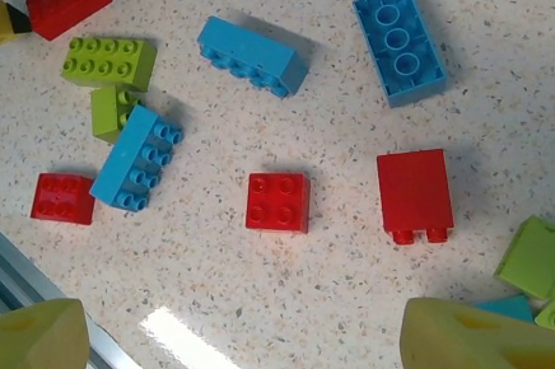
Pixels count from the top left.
The red lego @ (414, 183): how far in front of the fingers, along the direction the hand points?
a) 68 mm
b) 281 mm
c) 138 mm
c
What's the horizontal offset of the lime green brick @ (544, 248) from the tool tip in this view?
a) left 131 mm
b) right 131 mm
b
What direction, left or right, puts the gripper in line with the red lego @ (414, 183)?
a) right
b) left
a
How far should the end effector advance along its axis to be level with the blue lego @ (236, 50)?
a) 221 mm
b) 125 mm
a
